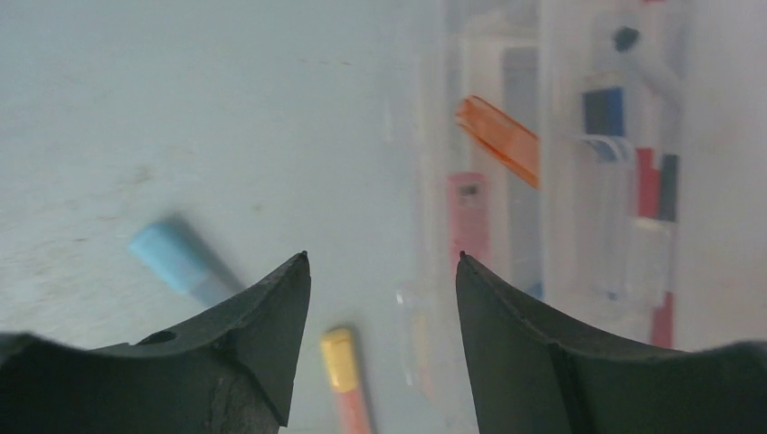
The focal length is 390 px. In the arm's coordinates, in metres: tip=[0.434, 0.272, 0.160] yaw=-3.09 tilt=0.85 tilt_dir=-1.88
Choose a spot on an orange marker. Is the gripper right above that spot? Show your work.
Orange marker: at (336, 344)
Where the gripper would land: (308, 220)
Gap right in the picture ≈ 0.016 m
Gap up in the picture ≈ -0.091 m
Picture right, in the arm's axes = (cos(yaw), sin(yaw)) = (cos(-3.09), sin(-3.09)) = (-0.999, -0.052)
Picture up, in the arm's axes = (-sin(yaw), cos(yaw)) = (0.052, -0.999)
Move = gap right · picture right + gap up · picture up = 0.016 · (-0.999, -0.052) + (-0.091) · (0.052, -0.999) = (-0.021, 0.090) m
Goal = tip + move = (0.434, 0.272) + (-0.021, 0.090) = (0.413, 0.362) m
Distance to move = √((-0.021)² + 0.090²) = 0.092 m
Lined up (within 0.02 m)? 0.092 ≥ 0.02, so no
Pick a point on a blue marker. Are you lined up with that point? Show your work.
Blue marker: at (158, 246)
Where the gripper would land: (308, 220)
Gap right in the picture ≈ -0.094 m
Gap up in the picture ≈ -0.009 m
Picture right, in the arm's axes = (cos(yaw), sin(yaw)) = (cos(-3.09), sin(-3.09)) = (-0.999, -0.052)
Picture up, in the arm's axes = (-sin(yaw), cos(yaw)) = (0.052, -0.999)
Move = gap right · picture right + gap up · picture up = -0.094 · (-0.999, -0.052) + (-0.009) · (0.052, -0.999) = (0.093, 0.014) m
Goal = tip + move = (0.434, 0.272) + (0.093, 0.014) = (0.527, 0.286) m
Distance to move = √(0.093² + 0.014²) = 0.094 m
Lined up (within 0.02 m)? 0.094 ≥ 0.02, so no
